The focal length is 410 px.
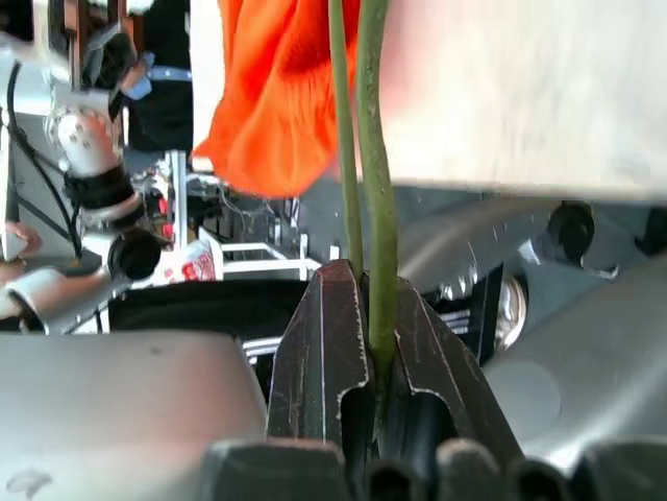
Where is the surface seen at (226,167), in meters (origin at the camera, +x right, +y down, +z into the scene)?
(-0.083, -0.066, 0.333)

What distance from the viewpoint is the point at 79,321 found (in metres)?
0.410

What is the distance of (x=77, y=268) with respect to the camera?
0.406 metres

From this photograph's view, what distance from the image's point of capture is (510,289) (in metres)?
0.865

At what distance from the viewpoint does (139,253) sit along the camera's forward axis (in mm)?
423

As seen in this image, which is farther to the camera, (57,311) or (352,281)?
(57,311)

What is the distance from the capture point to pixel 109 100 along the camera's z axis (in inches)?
14.31

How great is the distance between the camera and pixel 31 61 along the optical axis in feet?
0.930

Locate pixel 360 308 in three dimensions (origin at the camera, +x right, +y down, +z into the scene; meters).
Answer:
(0.005, 0.010, 0.070)

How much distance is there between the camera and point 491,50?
13.6 centimetres

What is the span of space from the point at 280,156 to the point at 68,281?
278 millimetres

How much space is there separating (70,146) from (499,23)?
366mm

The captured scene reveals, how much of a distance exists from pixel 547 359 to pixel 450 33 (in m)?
0.207

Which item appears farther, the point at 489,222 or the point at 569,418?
the point at 489,222

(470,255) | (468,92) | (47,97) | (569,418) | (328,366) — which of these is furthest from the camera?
(470,255)

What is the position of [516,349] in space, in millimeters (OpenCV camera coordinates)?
(128, 68, 280)

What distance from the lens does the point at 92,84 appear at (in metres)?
0.309

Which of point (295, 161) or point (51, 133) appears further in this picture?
point (51, 133)

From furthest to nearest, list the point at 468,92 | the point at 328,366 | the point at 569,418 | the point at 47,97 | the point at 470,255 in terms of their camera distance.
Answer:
the point at 470,255, the point at 47,97, the point at 569,418, the point at 468,92, the point at 328,366

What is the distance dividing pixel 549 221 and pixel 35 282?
629 millimetres

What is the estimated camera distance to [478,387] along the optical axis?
0.061m

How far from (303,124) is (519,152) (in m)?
0.131
